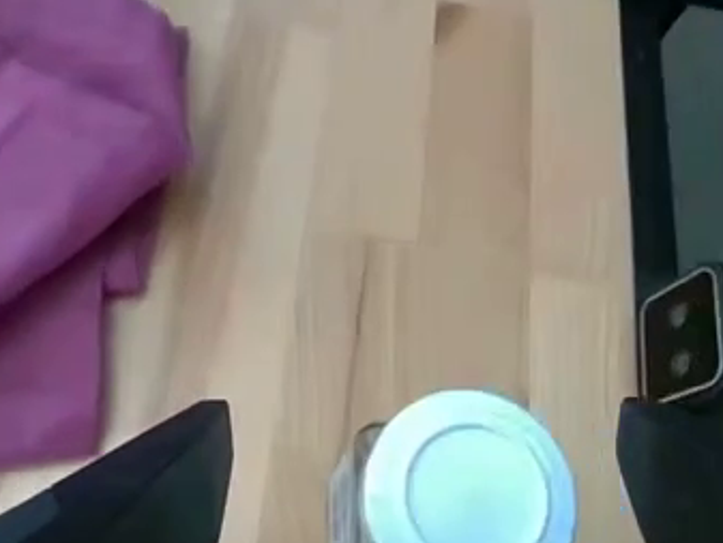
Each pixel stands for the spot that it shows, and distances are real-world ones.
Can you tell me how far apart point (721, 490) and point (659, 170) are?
10.12 inches

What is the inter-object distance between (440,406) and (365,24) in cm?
23.0

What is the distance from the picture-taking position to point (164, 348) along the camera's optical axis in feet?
0.822

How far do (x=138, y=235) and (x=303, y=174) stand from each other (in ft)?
0.233

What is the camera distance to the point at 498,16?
339mm

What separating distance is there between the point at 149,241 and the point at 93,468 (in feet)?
0.633

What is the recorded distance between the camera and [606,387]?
267 millimetres

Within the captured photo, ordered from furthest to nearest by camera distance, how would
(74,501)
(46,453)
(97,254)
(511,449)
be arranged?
(97,254)
(46,453)
(511,449)
(74,501)

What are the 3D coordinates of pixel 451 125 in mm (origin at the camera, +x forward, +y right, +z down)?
(309, 39, -63)

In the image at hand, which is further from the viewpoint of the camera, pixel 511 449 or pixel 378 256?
pixel 378 256

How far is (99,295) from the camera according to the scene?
244 mm

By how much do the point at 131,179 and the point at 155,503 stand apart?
18.0 cm

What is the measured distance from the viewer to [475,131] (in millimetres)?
309

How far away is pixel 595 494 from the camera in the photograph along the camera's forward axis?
24.9cm

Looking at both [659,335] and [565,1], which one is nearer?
[659,335]

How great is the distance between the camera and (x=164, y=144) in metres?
0.246

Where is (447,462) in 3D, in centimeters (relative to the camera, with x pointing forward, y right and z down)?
(14.2, 1.8, 4.0)

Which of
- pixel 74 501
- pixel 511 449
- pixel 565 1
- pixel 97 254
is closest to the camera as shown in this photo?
pixel 74 501

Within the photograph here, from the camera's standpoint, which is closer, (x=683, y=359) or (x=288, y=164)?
(x=683, y=359)

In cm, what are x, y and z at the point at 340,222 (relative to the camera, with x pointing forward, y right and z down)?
(28.1, -0.9, -1.9)

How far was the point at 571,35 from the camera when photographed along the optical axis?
340 millimetres

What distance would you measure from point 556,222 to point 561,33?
103 millimetres

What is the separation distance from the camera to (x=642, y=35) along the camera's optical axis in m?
0.343
